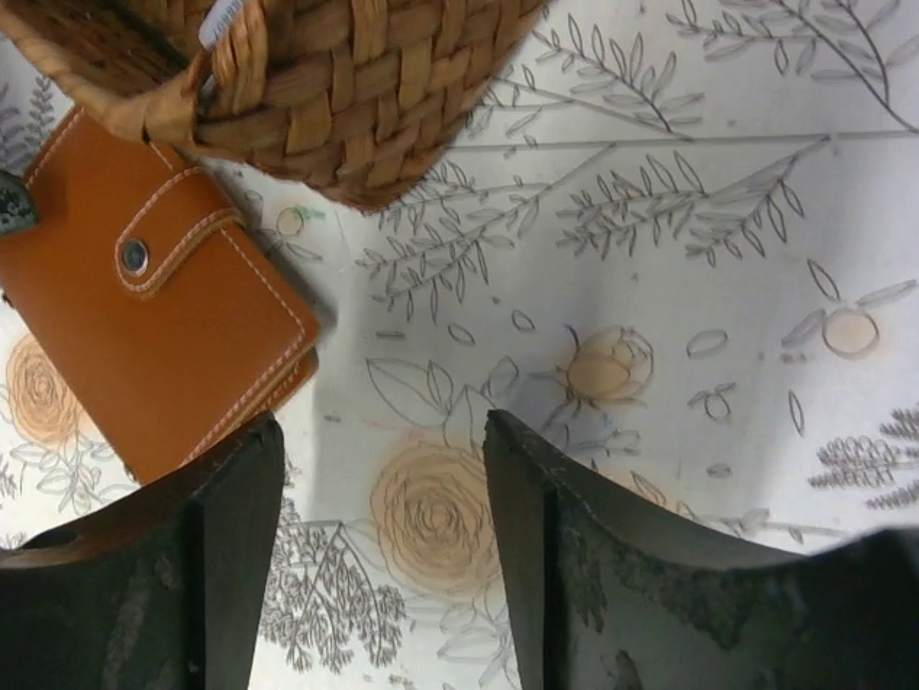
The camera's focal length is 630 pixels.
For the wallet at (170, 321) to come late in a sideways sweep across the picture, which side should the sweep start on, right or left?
right
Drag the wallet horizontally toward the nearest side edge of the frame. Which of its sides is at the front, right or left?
left
